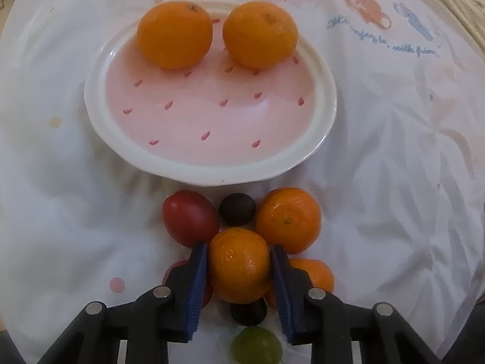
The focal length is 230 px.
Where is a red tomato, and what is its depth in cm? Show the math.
Pixel: (190, 219)
Opposite edges: (168, 232), (212, 205)
Span in pixels = √((212 − 168)² + (232 − 205)²) = 52 px
Real span ≈ 3.1 cm
Depth = focal length × real span ÷ span in pixels = 230 × 3.1 ÷ 52 = 13.7 cm
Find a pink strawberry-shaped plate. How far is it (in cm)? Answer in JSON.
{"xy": [215, 123], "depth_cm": 16.7}
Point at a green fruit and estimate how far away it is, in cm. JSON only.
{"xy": [256, 348], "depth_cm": 11.2}
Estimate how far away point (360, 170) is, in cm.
17.7
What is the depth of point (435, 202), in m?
0.180
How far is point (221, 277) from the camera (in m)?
0.107
